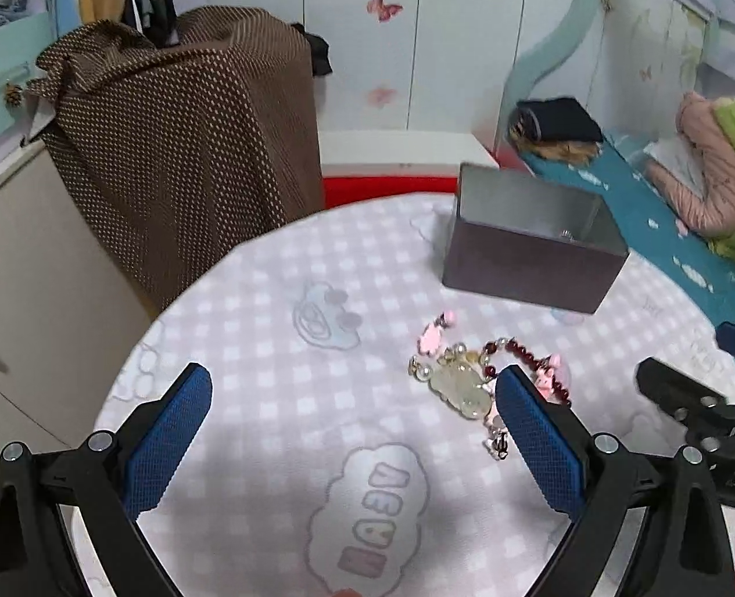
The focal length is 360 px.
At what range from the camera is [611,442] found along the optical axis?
67 mm

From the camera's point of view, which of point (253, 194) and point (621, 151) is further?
point (621, 151)

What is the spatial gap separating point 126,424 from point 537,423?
10.6cm

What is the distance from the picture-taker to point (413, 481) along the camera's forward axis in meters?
0.185

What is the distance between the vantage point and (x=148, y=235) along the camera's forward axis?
697 mm

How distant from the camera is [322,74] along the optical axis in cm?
96.0

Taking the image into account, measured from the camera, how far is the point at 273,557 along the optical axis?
150 mm

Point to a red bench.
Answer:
(382, 184)

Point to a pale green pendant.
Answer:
(461, 392)

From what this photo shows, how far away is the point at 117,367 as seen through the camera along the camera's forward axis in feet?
2.512

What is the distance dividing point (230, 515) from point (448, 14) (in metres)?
1.405

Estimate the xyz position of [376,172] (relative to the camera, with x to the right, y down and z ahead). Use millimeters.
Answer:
(31, -397, 1085)

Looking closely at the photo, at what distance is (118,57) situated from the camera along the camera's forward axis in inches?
17.32

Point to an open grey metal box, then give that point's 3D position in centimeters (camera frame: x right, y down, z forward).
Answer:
(527, 254), at (11.7, -3.1, 24.2)

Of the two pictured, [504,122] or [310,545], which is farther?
[504,122]

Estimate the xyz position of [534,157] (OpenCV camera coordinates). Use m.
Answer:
(0.595, -0.483, 1.087)

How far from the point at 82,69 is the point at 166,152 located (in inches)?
11.29

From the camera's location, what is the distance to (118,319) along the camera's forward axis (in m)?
0.786

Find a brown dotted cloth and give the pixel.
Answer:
(179, 125)

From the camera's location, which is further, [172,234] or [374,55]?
[374,55]

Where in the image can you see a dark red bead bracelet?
(520,351)

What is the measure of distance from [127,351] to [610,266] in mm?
1046

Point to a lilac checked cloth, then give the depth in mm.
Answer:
[266, 357], 239 mm
